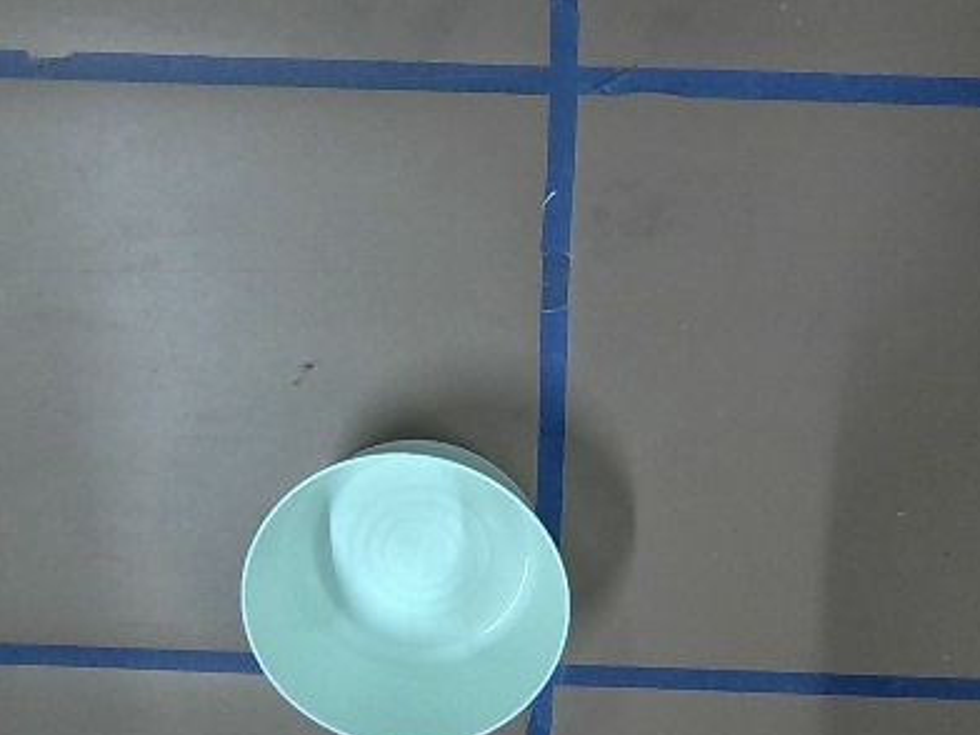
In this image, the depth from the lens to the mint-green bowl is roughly 0.475m.
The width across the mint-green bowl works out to 0.117m.
